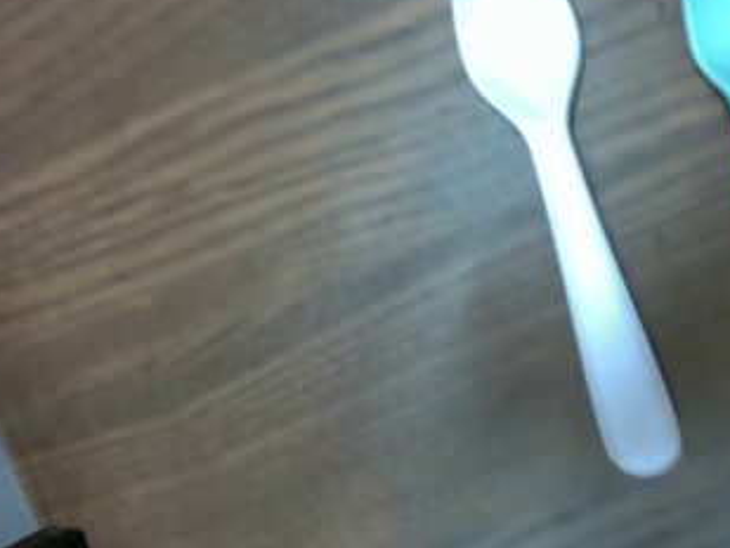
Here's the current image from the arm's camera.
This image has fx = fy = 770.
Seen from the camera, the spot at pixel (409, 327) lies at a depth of 0.24 m.
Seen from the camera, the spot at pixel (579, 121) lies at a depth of 0.22 m.
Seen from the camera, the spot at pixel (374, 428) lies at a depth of 0.24 m.
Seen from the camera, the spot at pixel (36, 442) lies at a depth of 0.28 m.
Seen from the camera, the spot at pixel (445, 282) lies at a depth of 0.23 m.
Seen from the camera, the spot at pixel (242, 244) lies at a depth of 0.25 m.
